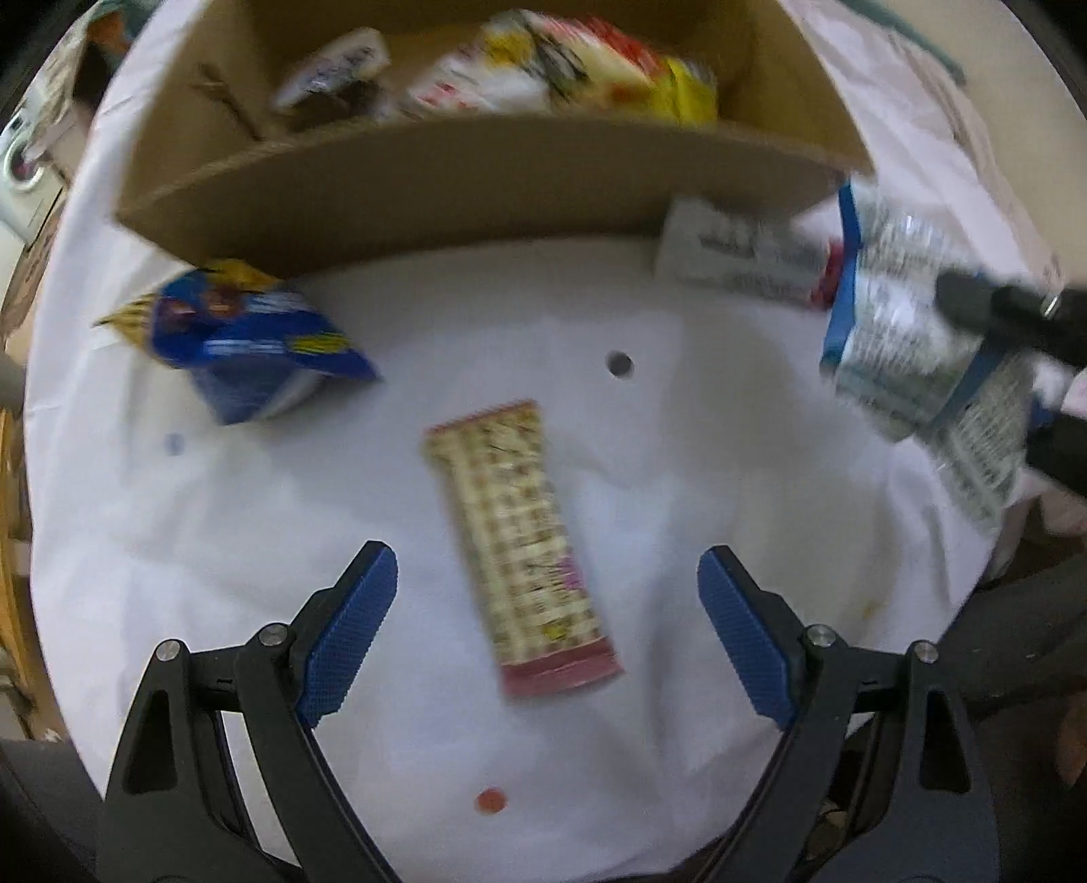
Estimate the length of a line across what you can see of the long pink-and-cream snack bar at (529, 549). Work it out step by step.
True span ~ 3.5 cm
Endpoints: (468, 570), (568, 537)
Span in pixels = sqrt((568 - 468)**2 + (570 - 537)**2) = 105 px
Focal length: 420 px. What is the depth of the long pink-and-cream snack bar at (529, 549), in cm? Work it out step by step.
Depth = focal length * true span / span in pixels = 420 * 3.5 / 105 = 14.0 cm
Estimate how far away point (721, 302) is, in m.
0.17
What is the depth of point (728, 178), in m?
0.12
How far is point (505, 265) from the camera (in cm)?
16.2
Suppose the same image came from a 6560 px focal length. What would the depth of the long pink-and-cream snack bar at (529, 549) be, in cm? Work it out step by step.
Depth = focal length * true span / span in pixels = 6560 * 3.5 / 105 = 218.7 cm
